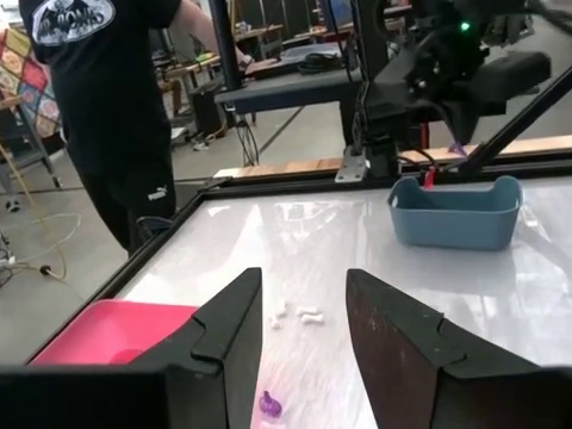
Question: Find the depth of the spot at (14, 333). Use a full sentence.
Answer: In camera coordinates, the spot at (14, 333) has a depth of 195.8 centimeters.

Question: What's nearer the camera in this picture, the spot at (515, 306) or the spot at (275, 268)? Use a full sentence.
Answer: Comparing the spot at (515, 306) and the spot at (275, 268), the smaller distance from the camera belongs to the spot at (515, 306).

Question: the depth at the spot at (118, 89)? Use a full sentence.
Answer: From the lens, the spot at (118, 89) is about 111.8 centimeters away.

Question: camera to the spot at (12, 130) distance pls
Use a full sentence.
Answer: The distance between the lens and the spot at (12, 130) is 399.5 centimeters.

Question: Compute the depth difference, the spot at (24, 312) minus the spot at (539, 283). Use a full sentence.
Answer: The additional distance from the camera to the spot at (24, 312), beyond the spot at (539, 283), is 168.4 centimeters.

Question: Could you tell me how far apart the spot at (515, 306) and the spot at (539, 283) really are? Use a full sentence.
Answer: Between the spot at (515, 306) and the spot at (539, 283), the distance is 4.9 centimeters.

